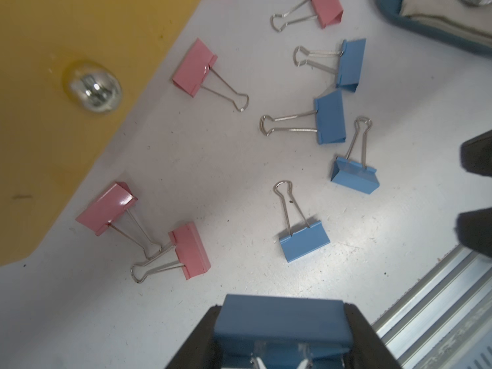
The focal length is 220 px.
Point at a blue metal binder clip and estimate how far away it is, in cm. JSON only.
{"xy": [329, 105], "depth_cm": 25.1}
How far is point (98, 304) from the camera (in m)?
0.23
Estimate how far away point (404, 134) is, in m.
0.27
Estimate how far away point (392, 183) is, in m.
0.26
